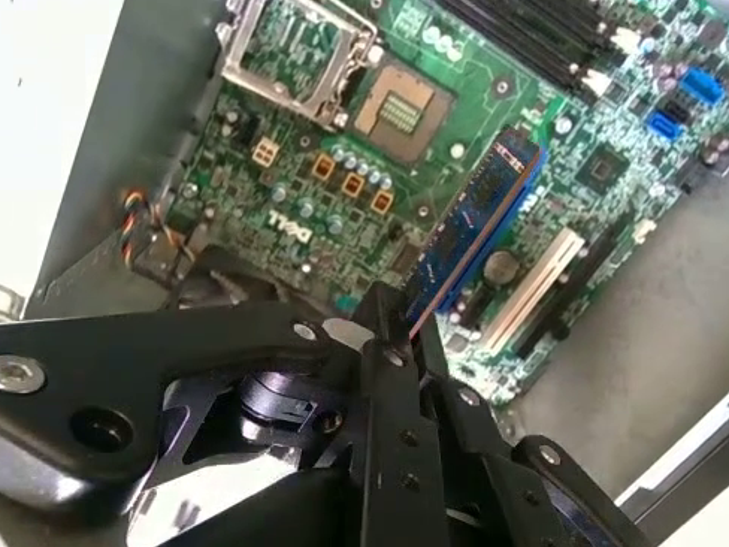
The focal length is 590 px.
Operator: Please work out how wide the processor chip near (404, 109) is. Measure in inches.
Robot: 1.6 in
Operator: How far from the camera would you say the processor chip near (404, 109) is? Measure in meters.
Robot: 0.307 m
